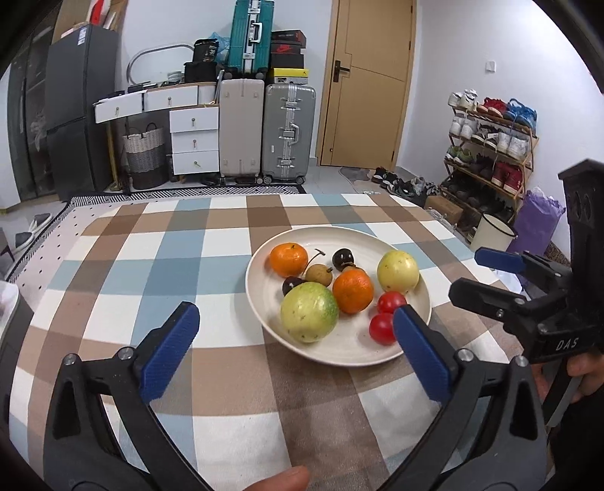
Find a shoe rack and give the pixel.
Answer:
[490,140]

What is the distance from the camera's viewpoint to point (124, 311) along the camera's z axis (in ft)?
0.720

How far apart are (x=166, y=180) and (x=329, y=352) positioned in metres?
2.097

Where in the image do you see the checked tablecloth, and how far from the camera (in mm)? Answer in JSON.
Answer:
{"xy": [159, 264], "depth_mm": 298}

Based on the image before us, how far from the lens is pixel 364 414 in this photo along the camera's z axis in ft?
0.527

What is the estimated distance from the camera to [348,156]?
2.477 m

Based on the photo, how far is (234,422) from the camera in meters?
0.147

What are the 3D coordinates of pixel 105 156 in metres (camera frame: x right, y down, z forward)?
(-1.741, -0.743, 1.497)

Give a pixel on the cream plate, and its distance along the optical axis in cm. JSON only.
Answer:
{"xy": [260, 298], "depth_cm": 25.9}

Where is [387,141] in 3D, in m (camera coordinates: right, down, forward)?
(1.098, -1.132, 2.438)

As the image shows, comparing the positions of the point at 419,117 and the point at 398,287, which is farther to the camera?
the point at 419,117

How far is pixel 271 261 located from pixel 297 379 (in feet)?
0.488

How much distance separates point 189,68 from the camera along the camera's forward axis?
1316 mm

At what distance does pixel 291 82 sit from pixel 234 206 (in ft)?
5.267

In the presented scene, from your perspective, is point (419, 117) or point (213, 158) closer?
point (213, 158)

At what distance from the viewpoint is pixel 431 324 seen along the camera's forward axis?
0.250m

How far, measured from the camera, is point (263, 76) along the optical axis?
4.865 feet

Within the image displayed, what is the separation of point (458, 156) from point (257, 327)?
6.622 ft

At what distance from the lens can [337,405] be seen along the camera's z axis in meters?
0.169

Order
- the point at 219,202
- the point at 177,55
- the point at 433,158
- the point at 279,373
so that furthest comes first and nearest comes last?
1. the point at 433,158
2. the point at 177,55
3. the point at 219,202
4. the point at 279,373
